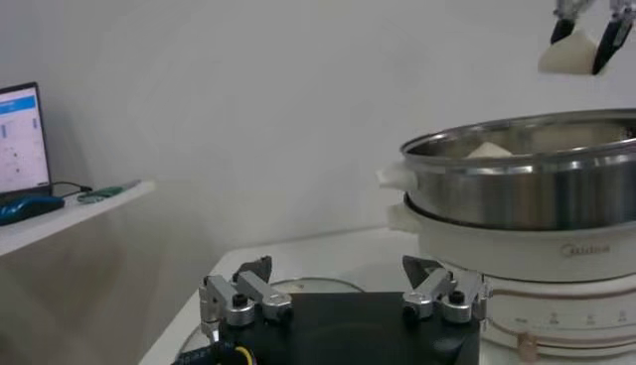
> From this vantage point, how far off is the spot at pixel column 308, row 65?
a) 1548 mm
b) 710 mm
b) 710 mm
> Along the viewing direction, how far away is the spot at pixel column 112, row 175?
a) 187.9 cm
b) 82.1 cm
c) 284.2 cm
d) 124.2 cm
b) 82.1 cm
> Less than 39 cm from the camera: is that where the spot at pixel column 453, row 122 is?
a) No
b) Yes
a) No
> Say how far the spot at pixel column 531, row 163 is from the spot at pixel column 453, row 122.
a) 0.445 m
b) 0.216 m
a) 0.445 m
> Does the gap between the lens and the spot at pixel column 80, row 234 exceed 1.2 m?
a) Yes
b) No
b) No
